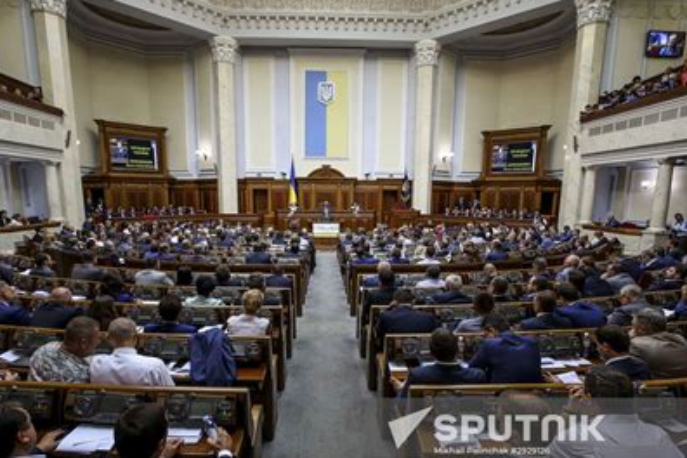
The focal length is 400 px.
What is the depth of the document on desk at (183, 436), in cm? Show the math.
Edge pixels: (167, 434), (202, 436)
Actual size ≈ 18.1 cm
Size in pixels = √((202 − 167)² + (436 − 434)²) = 35 px
Distance = focal length × actual size ÷ size in pixels = 400 × 18.1 ÷ 35 = 206.9 cm
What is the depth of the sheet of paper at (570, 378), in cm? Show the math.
Edge pixels: (555, 377), (581, 377)
Actual size ≈ 18.3 cm
Size in pixels = 581 − 555 = 26 px
Distance = focal length × actual size ÷ size in pixels = 400 × 18.3 ÷ 26 = 281.5 cm
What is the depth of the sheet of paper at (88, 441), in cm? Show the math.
Edge pixels: (58, 442), (114, 442)
Actual size ≈ 27.8 cm
Size in pixels = 114 − 58 = 56 px
Distance = focal length × actual size ÷ size in pixels = 400 × 27.8 ÷ 56 = 198.6 cm
